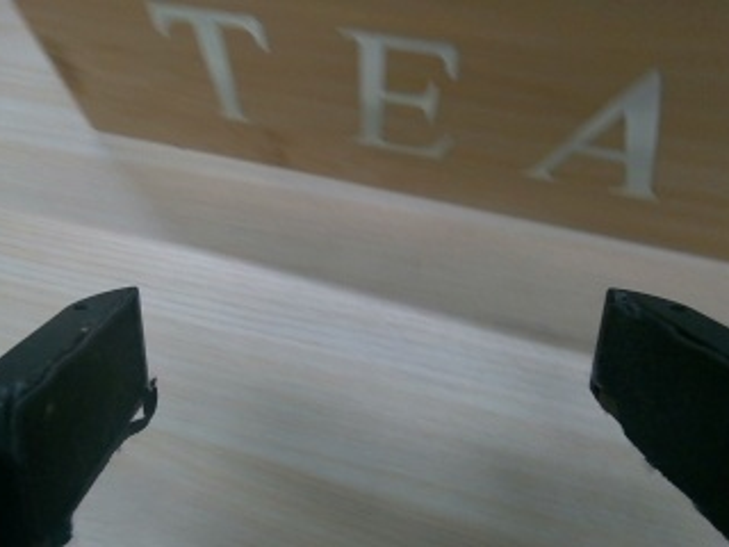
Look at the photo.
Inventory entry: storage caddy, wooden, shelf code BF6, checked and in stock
### What's the camera's distance to the tea box located at <479, 92> in centimeters? A rough figure will do. Answer in JSON.
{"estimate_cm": 12}

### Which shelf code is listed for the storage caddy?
The storage caddy is listed under shelf code BF6.

### Need depth of the surface at <194, 203> from the camera. (Unit: centimeters) A rough figure will do. Answer in JSON.
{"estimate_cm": 16}

### how far away is the surface at <331, 343> from the camera in this shot
(Unit: centimeters) A rough figure will do. Answer in JSON.
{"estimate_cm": 13}

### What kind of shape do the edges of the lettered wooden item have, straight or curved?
Straight edges

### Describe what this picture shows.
Two dark gripper jaws are open over a pale wood-grain surface, with a brown wooden item marked TEA in white letters beyond them.

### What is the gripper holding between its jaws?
The gripper isn't holding anything; its jaws are open and empty.

